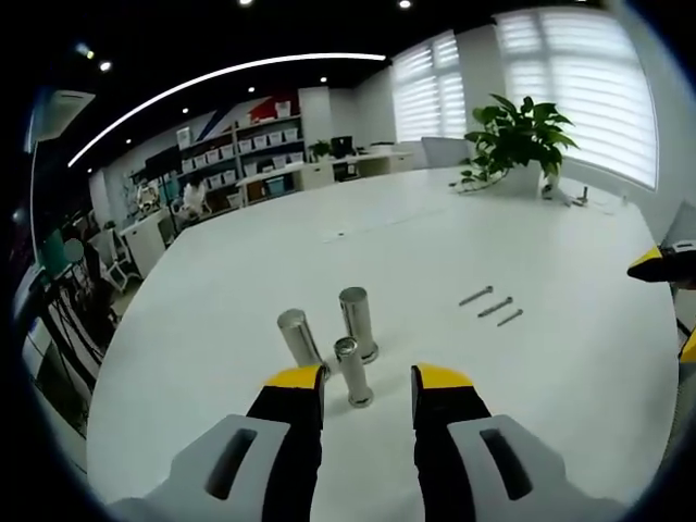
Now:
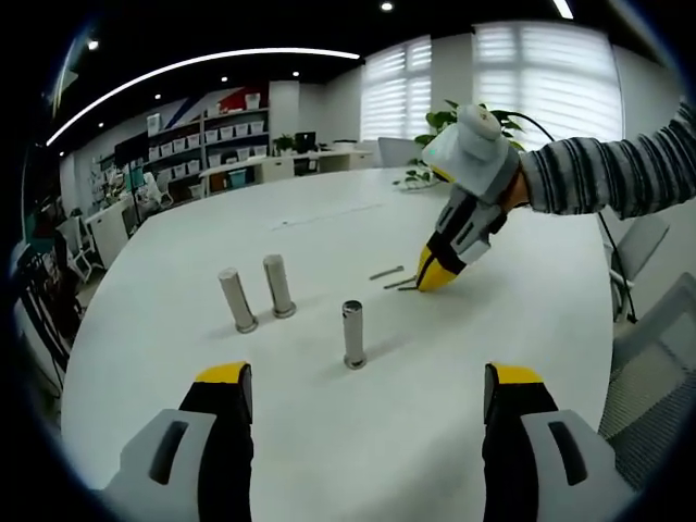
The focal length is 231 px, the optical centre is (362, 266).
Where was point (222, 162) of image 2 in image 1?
[258, 171]
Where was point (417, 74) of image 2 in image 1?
[446, 71]
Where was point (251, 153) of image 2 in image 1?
[288, 161]
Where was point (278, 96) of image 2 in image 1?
[309, 102]
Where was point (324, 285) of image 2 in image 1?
[407, 315]
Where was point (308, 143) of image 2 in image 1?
[345, 147]
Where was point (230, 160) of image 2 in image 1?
[266, 168]
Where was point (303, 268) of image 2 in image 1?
[376, 292]
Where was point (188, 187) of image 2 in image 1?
[226, 197]
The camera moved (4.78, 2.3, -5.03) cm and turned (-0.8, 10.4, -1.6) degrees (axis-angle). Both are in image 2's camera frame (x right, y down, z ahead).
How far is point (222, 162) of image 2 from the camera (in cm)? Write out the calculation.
In image 1: (258, 171)
Lens distortion: too large to triangulate
Estimated depth: about 377.5 cm
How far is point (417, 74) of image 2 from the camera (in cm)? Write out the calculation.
In image 1: (446, 71)
Lens distortion: too large to triangulate
Estimated depth: about 240.1 cm
